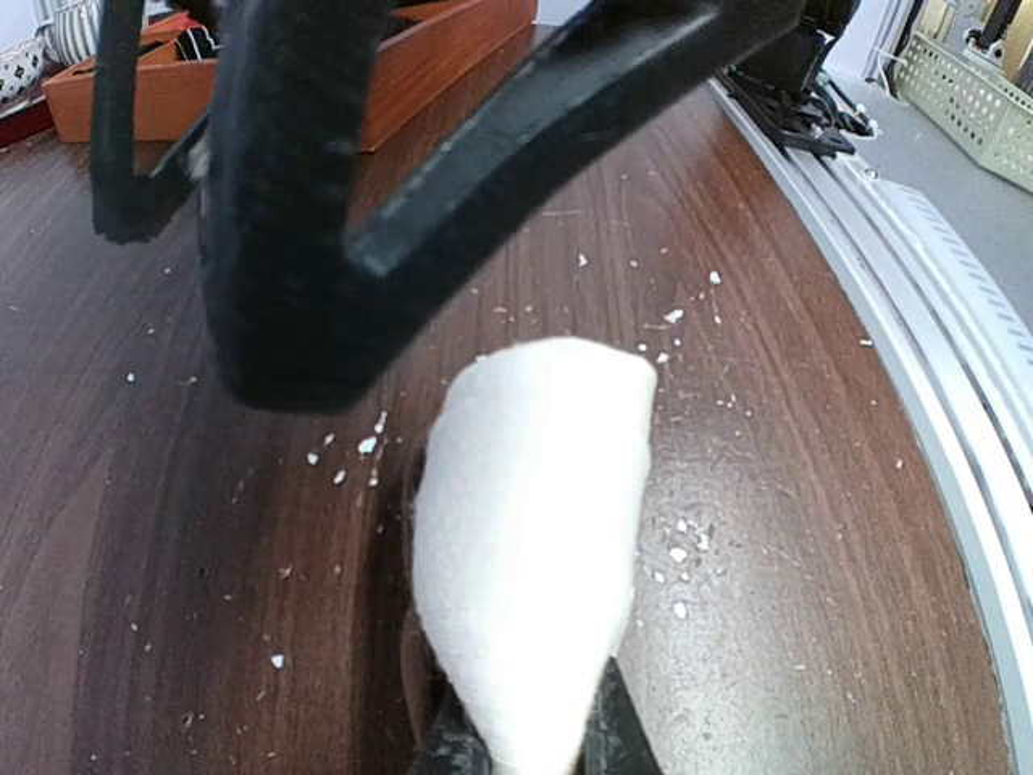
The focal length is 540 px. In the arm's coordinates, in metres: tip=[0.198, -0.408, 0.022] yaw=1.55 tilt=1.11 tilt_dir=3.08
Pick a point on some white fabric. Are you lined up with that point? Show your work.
White fabric: pixel (528, 501)
Where the gripper would land if lowered straight down: (536, 680)
Gap right in the image ≈ -0.003 m
Gap up in the image ≈ 0.023 m
Image right, in the arm's axes = (cos(yaw), sin(yaw)) = (cos(1.55), sin(1.55)) = (0.021, 1.000)
Image up, in the arm's axes = (-sin(yaw), cos(yaw)) = (-1.000, 0.021)
Move = gap right * image right + gap up * image up = -0.003 * (0.021, 1.000) + 0.023 * (-1.000, 0.021) = (-0.023, -0.003) m
New position = tip + move = (0.198, -0.408) + (-0.023, -0.003) = (0.175, -0.411) m
Distance to move = sqrt((-0.023)^2 + (-0.003)^2) = 0.023 m
Lined up (within 0.02 m)? 0.023 >= 0.02, so no
